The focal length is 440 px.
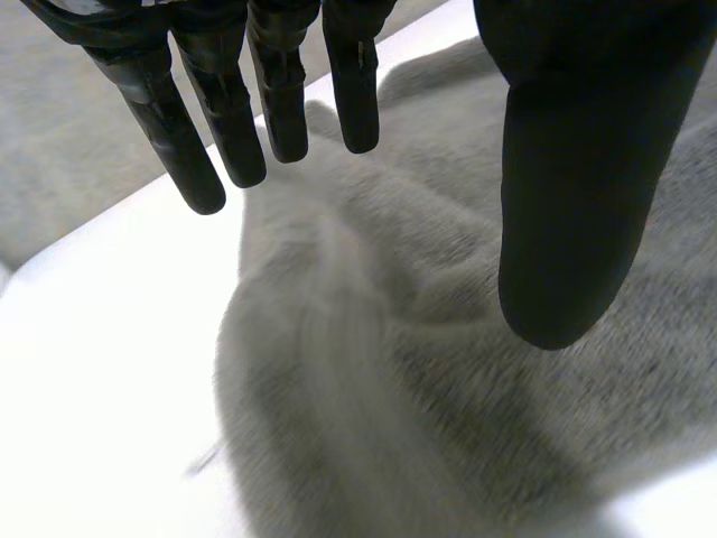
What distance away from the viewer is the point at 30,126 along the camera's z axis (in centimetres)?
57.7

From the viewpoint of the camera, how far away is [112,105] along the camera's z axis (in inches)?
23.76

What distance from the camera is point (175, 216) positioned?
0.524m

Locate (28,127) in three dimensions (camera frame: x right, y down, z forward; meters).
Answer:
(-0.438, -0.193, 0.577)

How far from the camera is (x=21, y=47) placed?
0.541 m

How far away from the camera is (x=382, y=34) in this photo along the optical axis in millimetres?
699

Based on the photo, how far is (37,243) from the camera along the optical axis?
63.8cm

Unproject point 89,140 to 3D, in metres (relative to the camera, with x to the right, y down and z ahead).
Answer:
(-0.379, -0.185, 0.610)

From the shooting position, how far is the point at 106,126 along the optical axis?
0.611 meters

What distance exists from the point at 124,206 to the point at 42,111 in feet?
0.505

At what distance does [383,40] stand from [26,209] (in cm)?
59.0

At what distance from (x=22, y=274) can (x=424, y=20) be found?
697mm

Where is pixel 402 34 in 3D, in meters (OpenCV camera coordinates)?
(0.067, -0.374, 0.684)

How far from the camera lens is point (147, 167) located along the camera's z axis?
2.147 ft

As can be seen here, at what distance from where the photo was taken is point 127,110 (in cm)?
61.3
